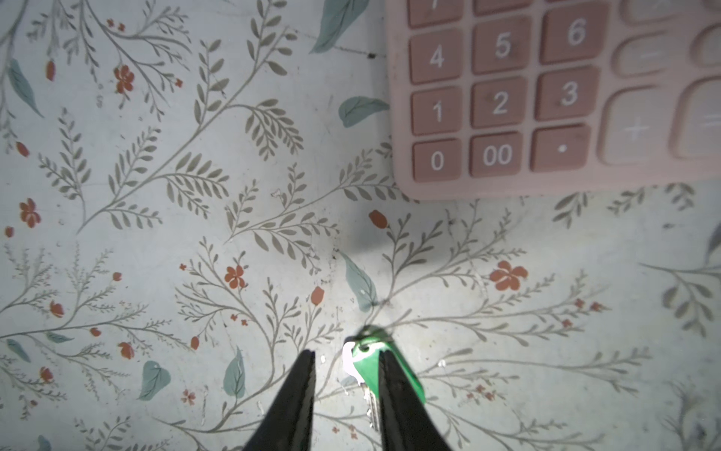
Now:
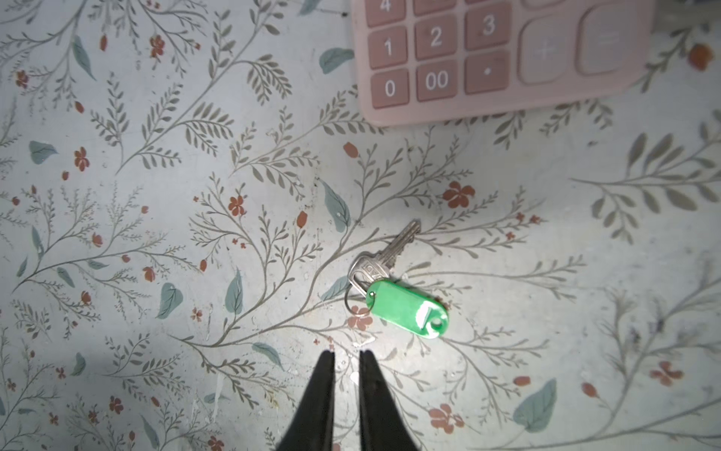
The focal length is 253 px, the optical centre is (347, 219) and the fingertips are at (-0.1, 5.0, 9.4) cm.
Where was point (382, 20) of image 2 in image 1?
[430, 77]
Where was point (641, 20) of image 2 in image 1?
out of view
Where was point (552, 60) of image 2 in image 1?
[644, 141]
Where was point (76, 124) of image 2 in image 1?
[19, 170]
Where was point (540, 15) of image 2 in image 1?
[634, 85]
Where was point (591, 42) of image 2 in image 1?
[694, 122]
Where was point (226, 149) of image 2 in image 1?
[220, 210]
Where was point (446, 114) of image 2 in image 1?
[503, 192]
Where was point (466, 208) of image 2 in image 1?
[517, 291]
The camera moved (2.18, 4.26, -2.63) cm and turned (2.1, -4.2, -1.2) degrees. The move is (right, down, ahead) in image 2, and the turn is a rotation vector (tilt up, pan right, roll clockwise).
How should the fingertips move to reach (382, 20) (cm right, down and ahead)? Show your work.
Same point in image 1: (430, 77)
Lens distortion: small
Corrected for the turn = (430, 77) rotated by (-2.1, 4.2, 1.2) degrees = (452, 87)
Shift in x = 452 − 382 = 70 px
Pixels from centre = 452 − 347 = 105 px
Depth = (focal length × move right − pixels from centre × move ahead) ÷ shift = (253 × 2.18 − 105 × (-2.63)) ÷ 70 = (551.54 − (-276.15)) ÷ 70 = 827.69 ÷ 70 = 11.8 cm
Right of the camera ≈ 1.6 cm
Down from the camera ≈ -8.7 cm
Offset = (right, down, depth) − fingertips = (1.6, -8.7, 11.8) − (-0.1, 5.0, 9.4) = (1.7, -13.7, 2.4) cm
Between the fingers? no
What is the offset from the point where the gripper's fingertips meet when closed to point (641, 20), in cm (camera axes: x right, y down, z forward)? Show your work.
Same point in image 1: out of view, so can't triangulate
Depth ≈ 9.8 cm
Right of the camera ≈ 11.4 cm
Down from the camera ≈ -7.2 cm
Offset = (right, down, depth) − fingertips = (11.4, -7.2, 9.8) − (-0.1, 5.0, 9.4) = (11.5, -12.2, 0.4) cm
Between the fingers? no
